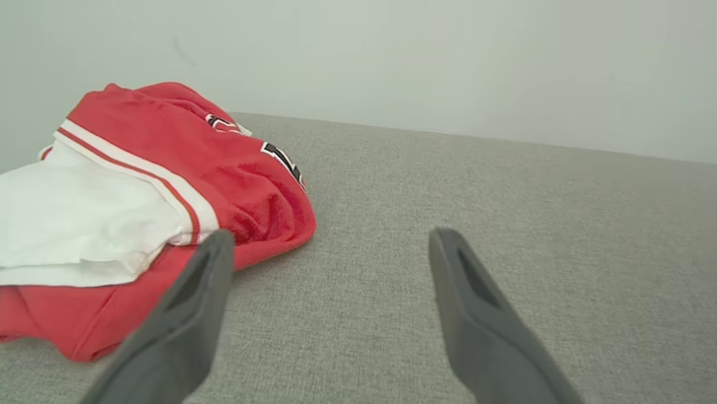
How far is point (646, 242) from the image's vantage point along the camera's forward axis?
319 millimetres

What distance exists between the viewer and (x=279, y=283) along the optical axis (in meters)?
0.26

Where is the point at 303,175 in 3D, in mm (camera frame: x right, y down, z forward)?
(-43, -20, 370)

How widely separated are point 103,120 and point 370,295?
217mm

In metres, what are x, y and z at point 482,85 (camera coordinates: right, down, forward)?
(0.156, -0.149, 0.630)

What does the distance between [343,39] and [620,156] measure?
1.140ft

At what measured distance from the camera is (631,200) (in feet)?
1.22

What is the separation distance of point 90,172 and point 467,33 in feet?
1.56

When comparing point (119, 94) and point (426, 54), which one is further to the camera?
point (426, 54)

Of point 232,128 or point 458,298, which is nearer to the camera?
point 458,298

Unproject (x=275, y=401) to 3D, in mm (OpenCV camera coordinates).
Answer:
(-37, 88, 204)

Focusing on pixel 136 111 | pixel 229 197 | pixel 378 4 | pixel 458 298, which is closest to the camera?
pixel 458 298

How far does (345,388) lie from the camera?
0.21 meters

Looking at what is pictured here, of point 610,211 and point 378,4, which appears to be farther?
point 378,4

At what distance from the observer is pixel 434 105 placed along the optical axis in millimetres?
647

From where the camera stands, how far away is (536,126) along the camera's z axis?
64.8cm

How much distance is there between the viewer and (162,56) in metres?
0.65

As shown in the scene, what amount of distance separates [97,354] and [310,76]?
0.49 metres

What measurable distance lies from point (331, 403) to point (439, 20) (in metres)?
0.51

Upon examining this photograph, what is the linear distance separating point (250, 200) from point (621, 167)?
339mm

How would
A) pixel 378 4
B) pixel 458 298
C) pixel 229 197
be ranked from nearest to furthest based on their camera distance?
pixel 458 298 → pixel 229 197 → pixel 378 4

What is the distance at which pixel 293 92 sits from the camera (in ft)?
2.14

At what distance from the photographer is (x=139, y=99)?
13.45 inches
